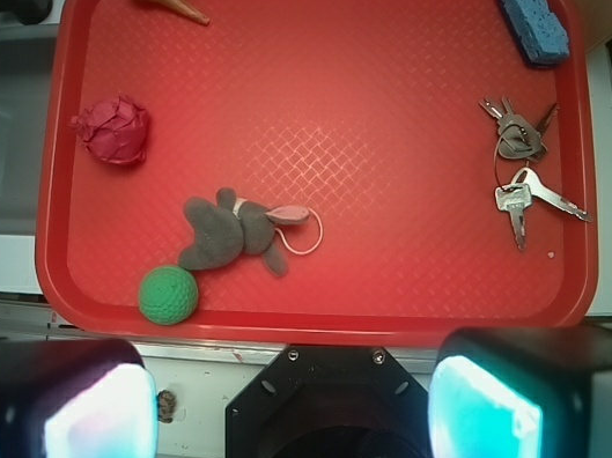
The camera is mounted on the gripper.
> Determine whether the crumpled red ball at (113, 132) is positioned at a distance of less than 140 mm from the camera.
no
> Determine whether the blue sponge at (535, 21) is located at a distance greater than 600 mm from the camera.
no
> Estimate the camera's range to the green ball at (168, 296). Answer in mm. No need to be exact.
252 mm
> Distance of point (566, 69) from the lens? Answer in mm. No need to be exact.
296 mm
> the camera and the grey plush mouse at (234, 234) less than 200 mm apart?
no
